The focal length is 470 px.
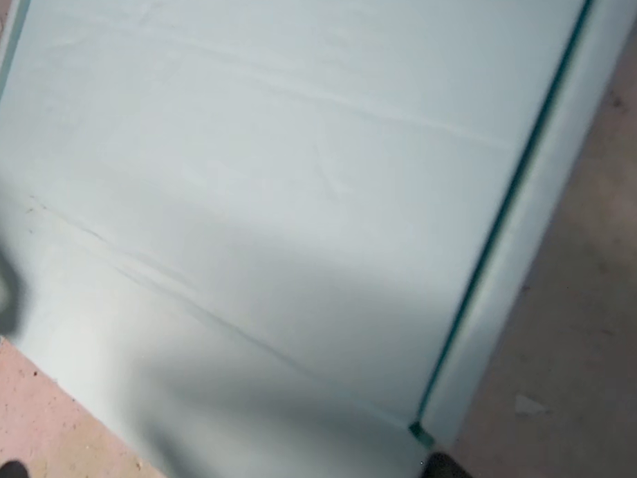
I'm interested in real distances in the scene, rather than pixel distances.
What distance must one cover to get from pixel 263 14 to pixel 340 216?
0.05m

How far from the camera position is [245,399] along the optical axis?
10.2 cm

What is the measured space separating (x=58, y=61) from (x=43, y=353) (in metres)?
0.08

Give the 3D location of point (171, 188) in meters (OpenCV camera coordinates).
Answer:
(-0.036, -0.011, 0.109)

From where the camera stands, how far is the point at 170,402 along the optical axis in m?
0.11

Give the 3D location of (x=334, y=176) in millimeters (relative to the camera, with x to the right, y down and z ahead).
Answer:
(2, -12, 97)

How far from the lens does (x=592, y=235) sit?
12.4cm

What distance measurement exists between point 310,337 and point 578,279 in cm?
6.6

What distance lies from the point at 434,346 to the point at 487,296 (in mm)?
12

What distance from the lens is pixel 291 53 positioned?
0.332 feet

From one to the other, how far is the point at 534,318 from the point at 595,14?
0.215 feet

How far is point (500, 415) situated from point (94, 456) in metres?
0.13

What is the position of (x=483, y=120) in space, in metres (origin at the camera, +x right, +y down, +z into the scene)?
(0.028, -0.020, 0.090)

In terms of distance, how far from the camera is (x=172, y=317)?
10.8 cm

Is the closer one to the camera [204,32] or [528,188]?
[528,188]

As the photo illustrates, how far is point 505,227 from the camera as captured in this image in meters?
0.09

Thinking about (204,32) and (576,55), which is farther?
(204,32)

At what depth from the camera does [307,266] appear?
0.10 meters

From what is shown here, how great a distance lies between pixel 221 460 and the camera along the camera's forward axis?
10.4cm

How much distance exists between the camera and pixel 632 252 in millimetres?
122

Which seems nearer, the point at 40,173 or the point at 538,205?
the point at 538,205
